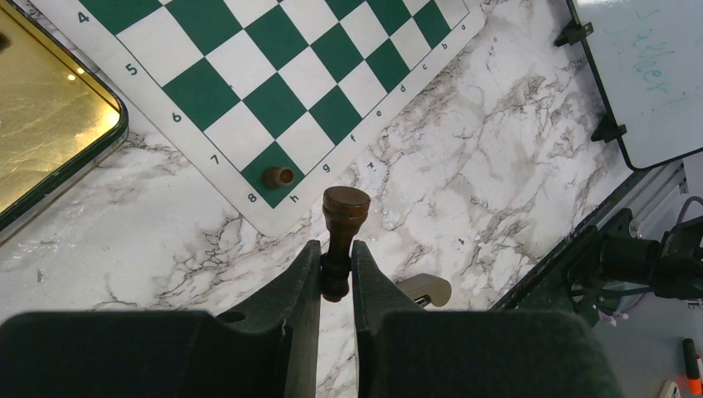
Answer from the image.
(1) camera to the spot at pixel [450, 39] distance pls
Tell me briefly.
Solution: 36.6cm or so.
(2) I need the actual distance from the spot at pixel [443, 133] to the spot at pixel [501, 119], not the on-screen one. Answer in a sentence.
Solution: It comes to 9.5cm.
(3) the spot at pixel [443, 133] or the spot at pixel [531, 215] nearer to camera
Answer in a sentence.
Solution: It looks like the spot at pixel [443, 133] is nearer.
(4) How far does the spot at pixel [531, 215] sit from the spot at pixel [450, 39]? Tell me briefly.
Solution: Roughly 23.4cm.
